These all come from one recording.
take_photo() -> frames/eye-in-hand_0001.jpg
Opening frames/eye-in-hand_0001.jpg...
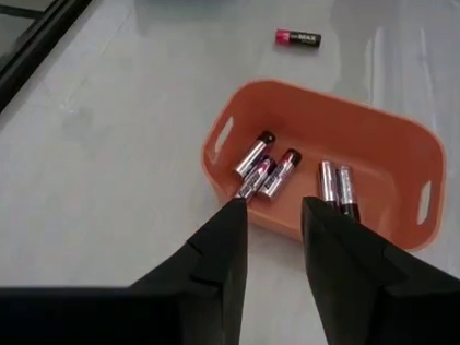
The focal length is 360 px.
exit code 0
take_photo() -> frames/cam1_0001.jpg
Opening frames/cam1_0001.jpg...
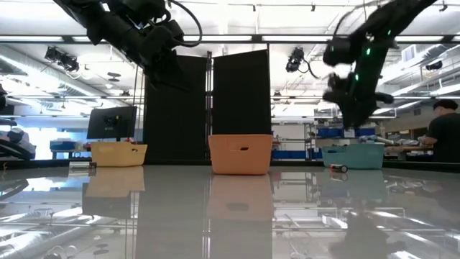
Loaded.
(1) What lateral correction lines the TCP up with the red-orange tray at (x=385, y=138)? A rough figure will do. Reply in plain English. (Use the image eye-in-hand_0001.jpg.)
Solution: Roughly 10 cm right for the red-orange tray at (x=385, y=138).
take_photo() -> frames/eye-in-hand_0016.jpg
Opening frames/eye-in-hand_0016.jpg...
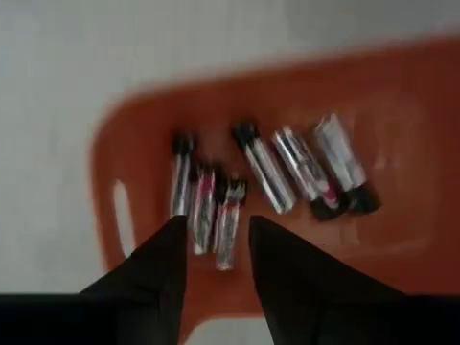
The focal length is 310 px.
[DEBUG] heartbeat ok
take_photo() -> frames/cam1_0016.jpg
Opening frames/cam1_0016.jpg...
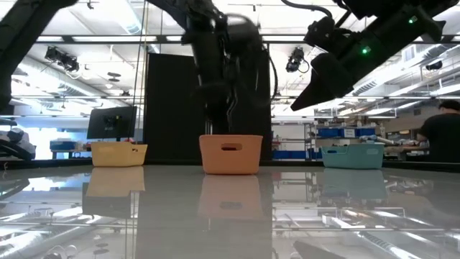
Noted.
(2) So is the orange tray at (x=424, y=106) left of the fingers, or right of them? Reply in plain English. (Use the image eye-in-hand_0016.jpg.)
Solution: For the orange tray at (x=424, y=106), it's right.
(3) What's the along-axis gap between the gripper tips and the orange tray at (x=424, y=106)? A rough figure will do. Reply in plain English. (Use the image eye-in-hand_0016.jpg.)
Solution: About 4 cm along the axis.
